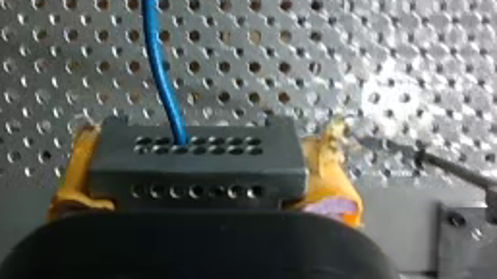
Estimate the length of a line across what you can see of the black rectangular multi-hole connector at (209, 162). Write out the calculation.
Physical span ≈ 4.1 cm
Edge pixels: (91, 162), (302, 162)
Apparent span = 302 − 91 = 211 px
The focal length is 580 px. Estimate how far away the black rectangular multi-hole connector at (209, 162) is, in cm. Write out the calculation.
Distance from the camera = focal length × physical span ÷ apparent span = 580 × 4.1 ÷ 211 = 11.3 cm
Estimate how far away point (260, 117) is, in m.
0.389
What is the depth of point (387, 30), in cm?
38.2
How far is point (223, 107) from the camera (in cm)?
38.7
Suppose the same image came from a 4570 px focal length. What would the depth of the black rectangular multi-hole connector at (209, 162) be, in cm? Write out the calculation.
Distance from the camera = focal length × physical span ÷ apparent span = 4570 × 4.1 ÷ 211 = 88.8 cm
